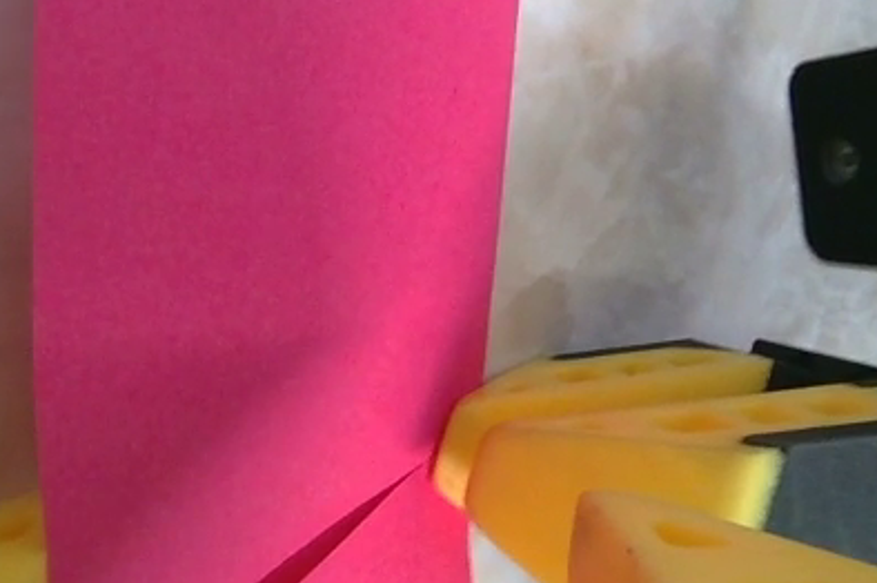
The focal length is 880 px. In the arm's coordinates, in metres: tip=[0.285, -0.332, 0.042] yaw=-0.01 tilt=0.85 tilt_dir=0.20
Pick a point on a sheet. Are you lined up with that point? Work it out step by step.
Sheet: pixel (265, 159)
Spot straight below the gripper: (250, 473)
Error right in the image ≈ 0.006 m
Error up in the image ≈ 0.036 m
Image right, in the arm's axes = (cos(yaw), sin(yaw)) = (cos(-0.01), sin(-0.01)) = (1.000, -0.010)
Image up, in the arm's axes = (-sin(yaw), cos(yaw)) = (0.010, 1.000)
Move = error right * image right + error up * image up = 0.006 * (1.000, -0.010) + 0.036 * (0.010, 1.000) = (0.006, 0.036) m
New position = tip + move = (0.285, -0.332) + (0.006, 0.036) = (0.291, -0.296) m
Distance to move = sqrt(0.006^2 + 0.036^2) = 0.036 m
Lined up (within 0.02 m)? 0.036 >= 0.02, so no
